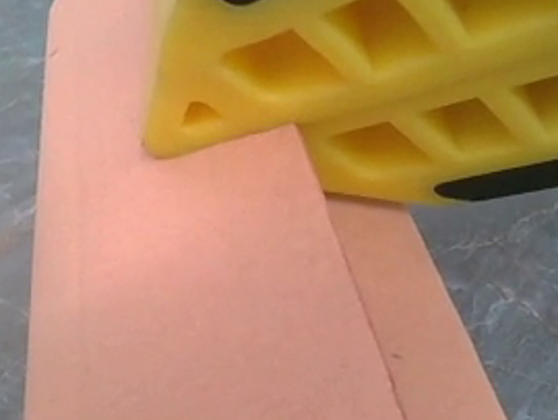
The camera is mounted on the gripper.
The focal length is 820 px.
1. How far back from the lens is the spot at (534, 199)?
About 0.275 m from the camera.
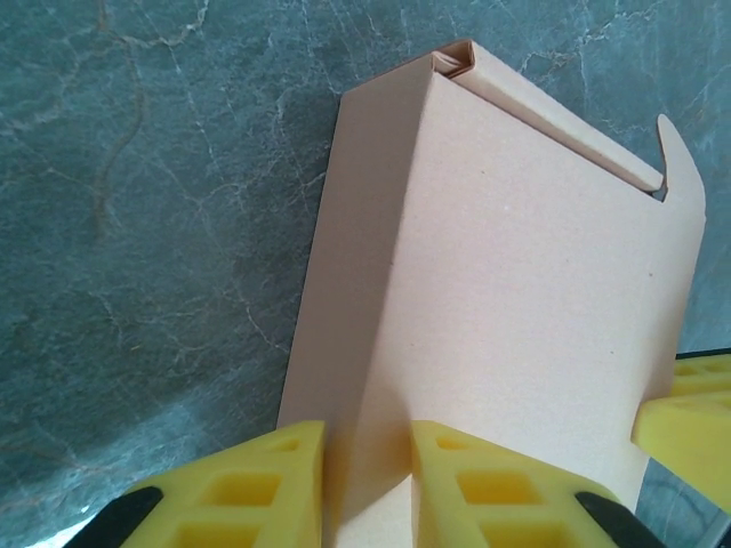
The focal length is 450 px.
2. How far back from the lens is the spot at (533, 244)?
About 0.109 m from the camera.
